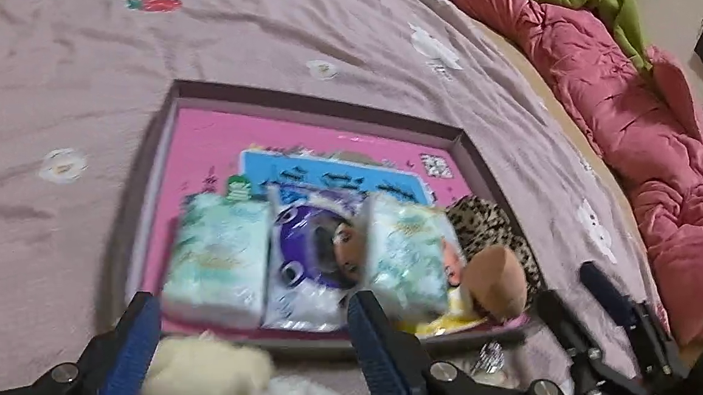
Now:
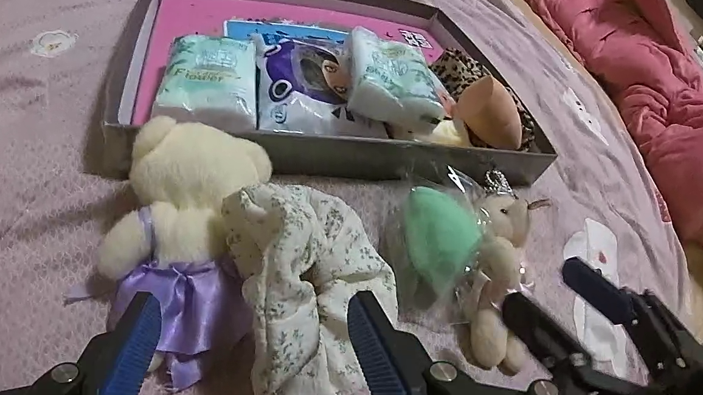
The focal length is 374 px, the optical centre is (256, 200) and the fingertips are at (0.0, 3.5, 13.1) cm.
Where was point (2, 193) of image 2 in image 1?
[16, 355]
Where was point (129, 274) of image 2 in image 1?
out of view
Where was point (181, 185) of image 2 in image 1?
out of view
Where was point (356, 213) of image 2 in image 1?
out of view
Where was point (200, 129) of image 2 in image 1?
[207, 348]
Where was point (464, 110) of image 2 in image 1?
[473, 281]
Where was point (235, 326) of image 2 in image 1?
out of view
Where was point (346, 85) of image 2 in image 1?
[358, 262]
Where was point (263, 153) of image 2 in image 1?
[265, 361]
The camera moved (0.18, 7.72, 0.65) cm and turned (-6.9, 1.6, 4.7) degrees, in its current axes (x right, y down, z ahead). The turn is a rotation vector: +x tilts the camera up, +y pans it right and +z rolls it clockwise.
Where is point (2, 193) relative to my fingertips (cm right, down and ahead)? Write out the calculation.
In image 1: (16, 355)
Lens distortion: too large to triangulate
Depth ≈ 15.6 cm
Right of the camera ≈ -12.8 cm
Down from the camera ≈ -0.4 cm
Offset = (right, down, depth) - fingertips = (-12.8, -0.4, 15.6) - (0.0, 3.5, 13.1) = (-12.8, -3.9, 2.5) cm
Between the fingers? no
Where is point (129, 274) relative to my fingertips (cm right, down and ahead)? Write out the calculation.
In image 1: out of view, so can't triangulate
Depth ≈ 13.7 cm
Right of the camera ≈ -4.9 cm
Down from the camera ≈ 2.9 cm
Offset = (right, down, depth) - fingertips = (-4.9, 2.9, 13.7) - (0.0, 3.5, 13.1) = (-4.9, -0.6, 0.6) cm
Between the fingers? maybe
